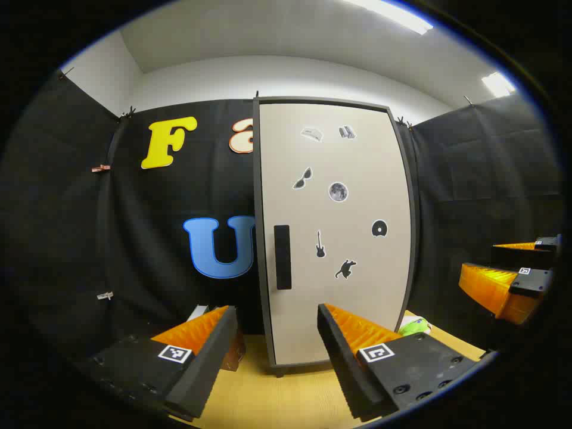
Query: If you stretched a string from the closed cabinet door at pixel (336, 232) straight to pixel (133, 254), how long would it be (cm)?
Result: 91.0 cm.
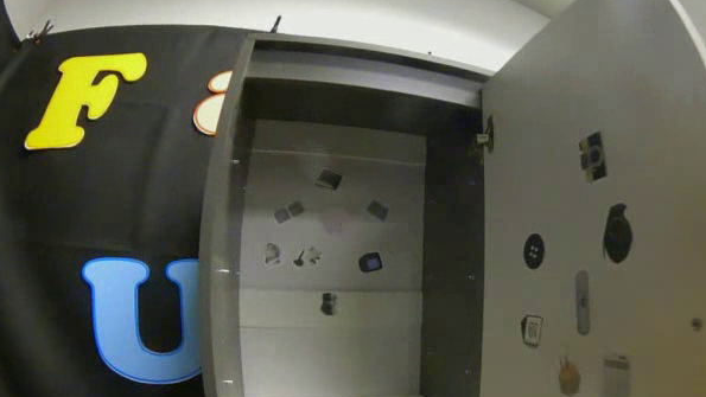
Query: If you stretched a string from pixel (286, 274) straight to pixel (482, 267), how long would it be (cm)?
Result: 40.1 cm.
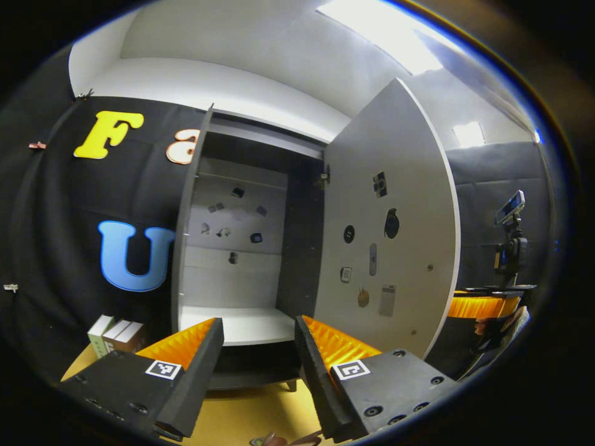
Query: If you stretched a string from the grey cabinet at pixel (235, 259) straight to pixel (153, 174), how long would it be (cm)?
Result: 55.0 cm.
